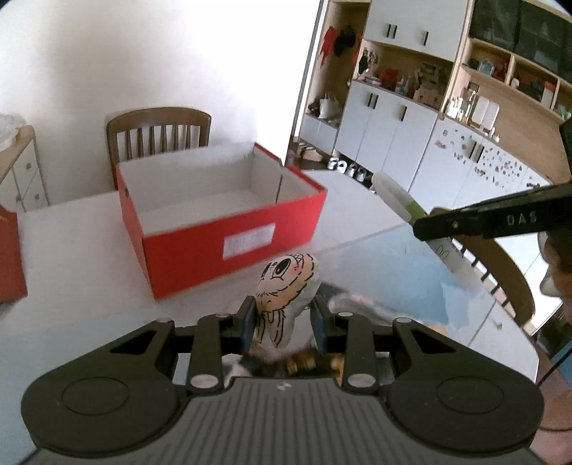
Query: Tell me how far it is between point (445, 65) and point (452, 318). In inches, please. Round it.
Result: 90 inches
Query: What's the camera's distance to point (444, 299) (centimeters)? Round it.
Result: 41 centimeters
